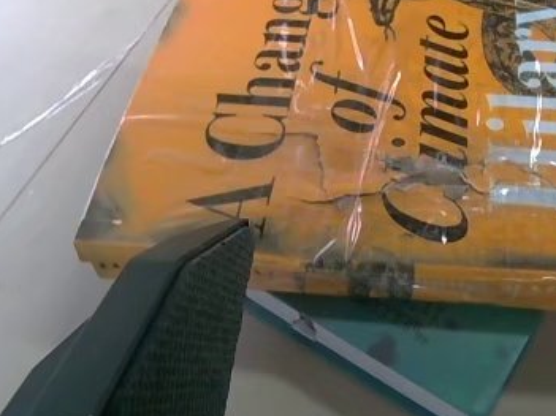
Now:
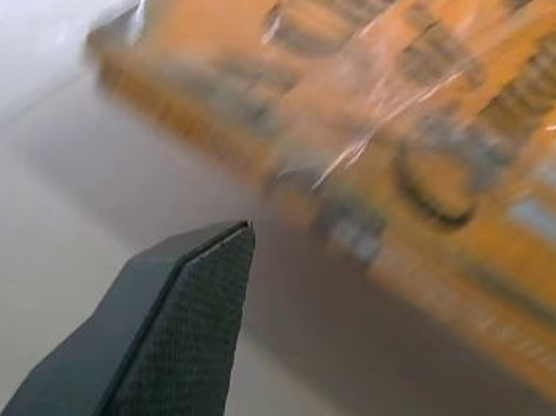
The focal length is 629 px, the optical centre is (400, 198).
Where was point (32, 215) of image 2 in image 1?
out of view
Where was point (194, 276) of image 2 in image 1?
on the gripper
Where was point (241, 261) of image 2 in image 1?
on the gripper
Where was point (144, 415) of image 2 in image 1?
on the gripper
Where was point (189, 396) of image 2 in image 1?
on the gripper
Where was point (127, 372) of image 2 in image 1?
on the gripper
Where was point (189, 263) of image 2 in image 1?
on the gripper
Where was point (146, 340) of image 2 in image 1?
on the gripper
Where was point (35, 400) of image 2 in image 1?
on the gripper
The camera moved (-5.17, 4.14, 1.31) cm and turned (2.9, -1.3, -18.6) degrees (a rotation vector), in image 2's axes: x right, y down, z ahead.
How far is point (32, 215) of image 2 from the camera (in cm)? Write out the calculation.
Same point in image 1: out of view, so can't triangulate
Depth ≈ 18.7 cm
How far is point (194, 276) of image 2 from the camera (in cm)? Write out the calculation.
Same point in image 1: it moves with the camera, so can't triangulate
Depth ≈ 7.6 cm
